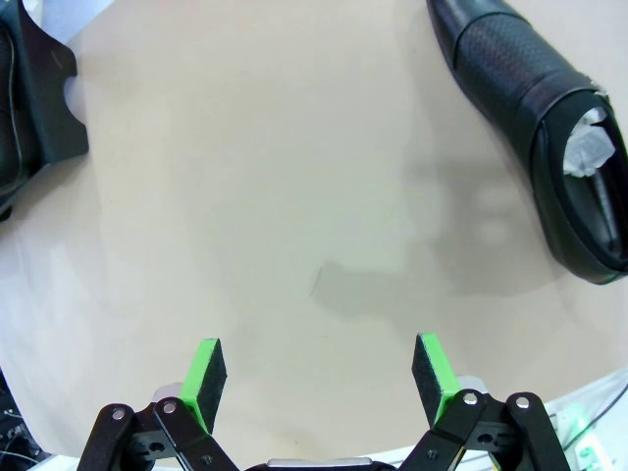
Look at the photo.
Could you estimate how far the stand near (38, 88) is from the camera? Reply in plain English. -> Looks like 0.282 meters.
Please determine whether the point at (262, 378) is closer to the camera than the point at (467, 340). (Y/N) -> N.
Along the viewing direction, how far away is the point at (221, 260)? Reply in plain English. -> It's roughly 0.321 meters from the lens.
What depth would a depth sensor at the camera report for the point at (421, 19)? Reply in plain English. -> Looks like 0.257 meters.
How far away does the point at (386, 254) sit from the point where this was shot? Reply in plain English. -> 0.285 meters from the camera.
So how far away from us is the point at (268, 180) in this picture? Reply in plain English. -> That's 0.303 meters.
